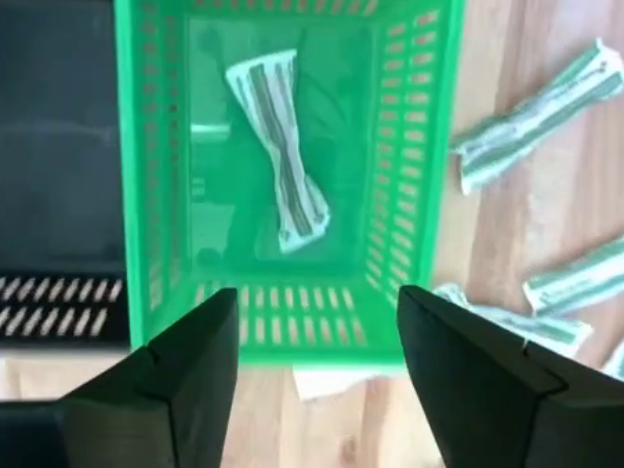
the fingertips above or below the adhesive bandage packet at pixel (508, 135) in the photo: below
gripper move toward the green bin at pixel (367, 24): right 30 millimeters, up 71 millimeters, forward 113 millimeters
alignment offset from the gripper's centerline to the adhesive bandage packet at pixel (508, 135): right 97 millimeters, up 24 millimeters
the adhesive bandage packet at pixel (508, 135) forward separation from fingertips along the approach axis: 110 millimeters
